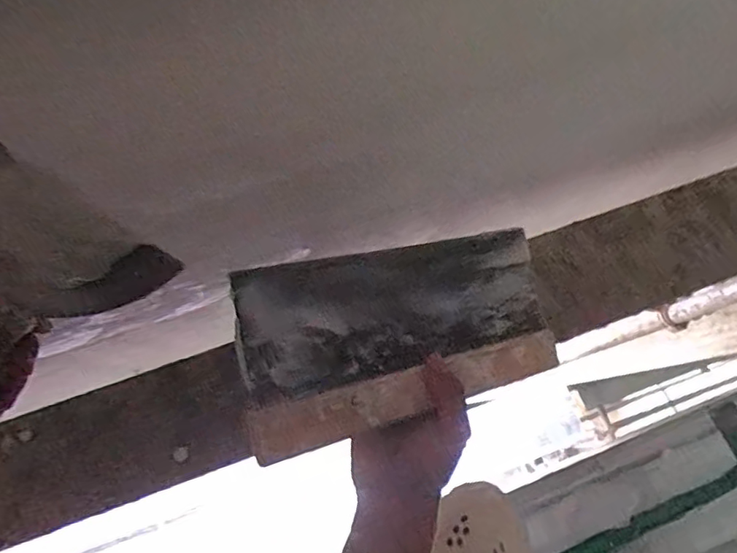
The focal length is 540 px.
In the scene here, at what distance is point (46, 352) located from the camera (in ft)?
2.667

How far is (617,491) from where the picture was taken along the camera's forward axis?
1.901ft

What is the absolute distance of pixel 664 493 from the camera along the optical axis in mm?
581

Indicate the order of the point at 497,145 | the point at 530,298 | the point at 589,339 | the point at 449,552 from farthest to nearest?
1. the point at 589,339
2. the point at 497,145
3. the point at 449,552
4. the point at 530,298

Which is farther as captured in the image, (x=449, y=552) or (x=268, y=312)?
(x=449, y=552)

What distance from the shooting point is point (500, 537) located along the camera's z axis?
1.685 feet

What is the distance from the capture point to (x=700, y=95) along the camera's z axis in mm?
912

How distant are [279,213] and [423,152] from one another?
190 millimetres

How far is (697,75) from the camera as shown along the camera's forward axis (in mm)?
845

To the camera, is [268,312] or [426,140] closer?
[268,312]

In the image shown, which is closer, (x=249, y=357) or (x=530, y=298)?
(x=249, y=357)

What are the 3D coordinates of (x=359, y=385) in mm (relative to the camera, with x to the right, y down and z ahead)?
(-6, 70, 351)

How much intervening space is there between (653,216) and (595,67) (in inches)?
9.19

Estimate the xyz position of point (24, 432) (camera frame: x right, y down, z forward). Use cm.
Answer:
(-42.1, 19.1, 66.6)

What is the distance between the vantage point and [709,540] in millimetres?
571

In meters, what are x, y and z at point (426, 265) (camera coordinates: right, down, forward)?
(0.042, -0.008, 0.397)

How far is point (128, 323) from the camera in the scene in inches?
31.91

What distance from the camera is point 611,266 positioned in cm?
73.9

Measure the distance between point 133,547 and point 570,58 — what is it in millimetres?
2708

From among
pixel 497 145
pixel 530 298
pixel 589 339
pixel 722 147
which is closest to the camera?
pixel 530 298

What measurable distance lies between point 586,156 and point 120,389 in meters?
0.766

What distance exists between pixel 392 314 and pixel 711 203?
0.653 meters

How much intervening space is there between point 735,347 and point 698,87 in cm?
114.1
